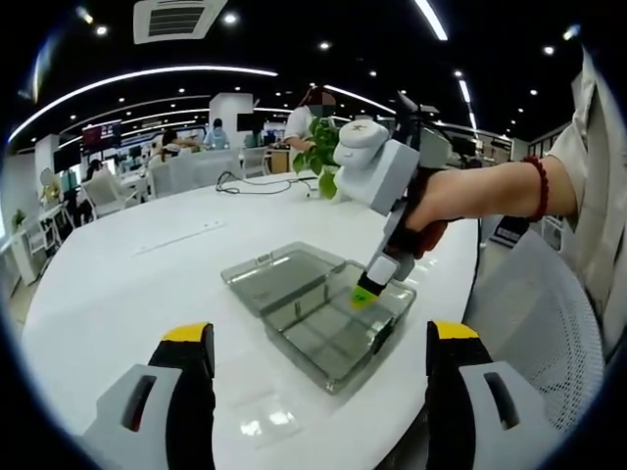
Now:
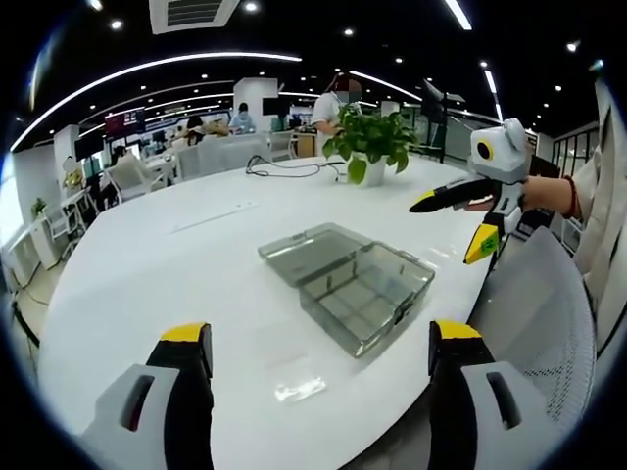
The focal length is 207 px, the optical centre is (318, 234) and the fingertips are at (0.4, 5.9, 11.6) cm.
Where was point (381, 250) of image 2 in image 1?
[355, 270]
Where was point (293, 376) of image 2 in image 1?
[262, 415]
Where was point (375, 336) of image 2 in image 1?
[353, 368]
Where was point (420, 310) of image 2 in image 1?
[402, 335]
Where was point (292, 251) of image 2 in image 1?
[258, 274]
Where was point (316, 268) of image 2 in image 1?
[285, 294]
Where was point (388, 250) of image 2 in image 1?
[362, 269]
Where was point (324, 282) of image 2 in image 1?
[292, 309]
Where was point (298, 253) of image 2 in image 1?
[264, 276]
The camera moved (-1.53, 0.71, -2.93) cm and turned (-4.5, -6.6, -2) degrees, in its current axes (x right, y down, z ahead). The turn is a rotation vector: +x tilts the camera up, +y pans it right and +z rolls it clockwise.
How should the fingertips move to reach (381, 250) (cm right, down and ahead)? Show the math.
Same point in image 1: (355, 270)
Lens distortion: small
With the camera's turn undone = (355, 270) rotated by (4.5, 6.6, 2) degrees = (379, 256)
Parallax in y = 256 − 250 = 6 px, too small to triangulate
Depth ≈ 32.5 cm
Right of the camera ≈ 10.2 cm
Down from the camera ≈ 2.6 cm
Offset = (right, down, depth) − fingertips = (10.2, 2.6, 32.5) − (0.4, 5.9, 11.6) = (9.8, -3.3, 20.9) cm
Would closing now pinch that exact spot? no
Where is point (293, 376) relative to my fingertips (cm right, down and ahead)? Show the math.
Same point in image 1: (262, 415)
Lens distortion: too large to triangulate
Depth ≈ 18.0 cm
Right of the camera ≈ -2.7 cm
Down from the camera ≈ 15.1 cm
Offset = (right, down, depth) − fingertips = (-2.7, 15.1, 18.0) − (0.4, 5.9, 11.6) = (-3.1, 9.2, 6.4) cm
Would closing now pinch that exact spot? no
